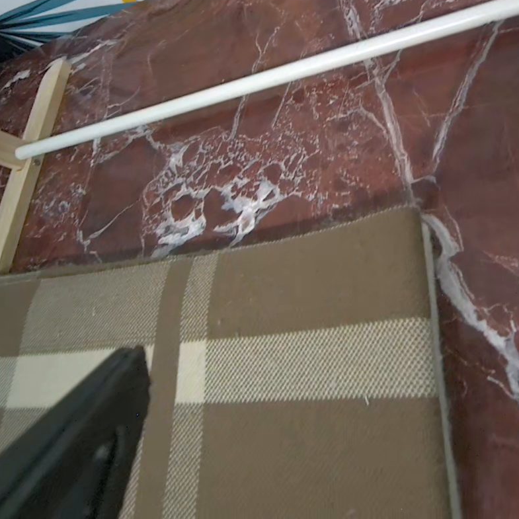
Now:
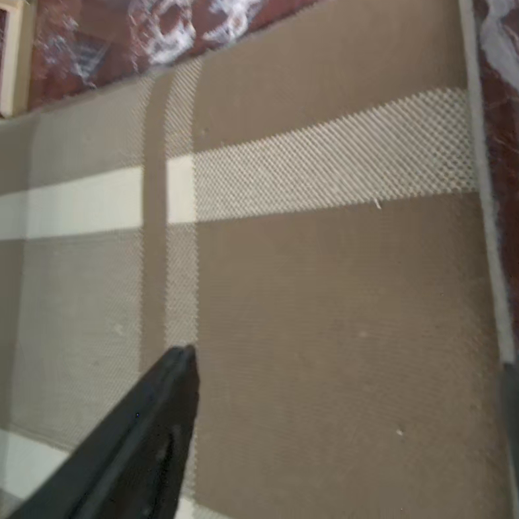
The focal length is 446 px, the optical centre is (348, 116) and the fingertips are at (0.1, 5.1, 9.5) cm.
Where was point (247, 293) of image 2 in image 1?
[249, 473]
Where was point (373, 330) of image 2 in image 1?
[359, 507]
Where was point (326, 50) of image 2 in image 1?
[329, 270]
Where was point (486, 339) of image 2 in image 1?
[445, 513]
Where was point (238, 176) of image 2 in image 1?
[248, 364]
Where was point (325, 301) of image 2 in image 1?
[320, 483]
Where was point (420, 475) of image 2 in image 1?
out of view
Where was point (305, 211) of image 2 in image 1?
[306, 400]
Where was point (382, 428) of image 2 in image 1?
out of view
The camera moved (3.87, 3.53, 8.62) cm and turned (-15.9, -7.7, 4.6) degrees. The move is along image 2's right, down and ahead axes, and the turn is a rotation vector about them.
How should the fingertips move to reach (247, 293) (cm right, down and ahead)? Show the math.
In image 1: (249, 473)
Lens distortion: small
With the camera's turn undone = (249, 473) rotated by (15.9, 7.7, -4.6) degrees = (340, 303)
Shift in x = 340 - 247 = 93 px
Pixels from centre = 340 - 348 = -8 px
Depth = (focal length × move right - pixels from centre × move ahead) / shift = (446 × 3.87 - (-8) × 8.62) / 93 = (1726.02 - (-68.96)) / 93 = 1794.98 / 93 = 19.3 cm
Right of the camera ≈ -4.4 cm
Down from the camera ≈ 7.2 cm
Offset = (right, down, depth) - fingertips = (-4.4, 7.2, 19.3) - (0.1, 5.1, 9.5) = (-4.5, 2.1, 9.8) cm
Between the fingers? no
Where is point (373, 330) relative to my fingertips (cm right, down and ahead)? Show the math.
In image 1: (359, 507)
Lens distortion: small
With the camera's turn undone = (359, 507) rotated by (15.9, 7.7, -4.6) degrees = (435, 327)
Shift in x = 435 - 373 = 62 px
Pixels from centre = 435 - 348 = 87 px
Depth = (focal length × move right - pixels from centre × move ahead) / shift = (446 × 3.87 - 87 × 8.62) / 62 = (1726.02 - 749.94) / 62 = 976.08 / 62 = 15.7 cm
Right of the camera ≈ 0.9 cm
Down from the camera ≈ 7.1 cm
Offset = (right, down, depth) - fingertips = (0.9, 7.1, 15.7) - (0.1, 5.1, 9.5) = (0.8, 2.0, 6.2) cm
Between the fingers? no
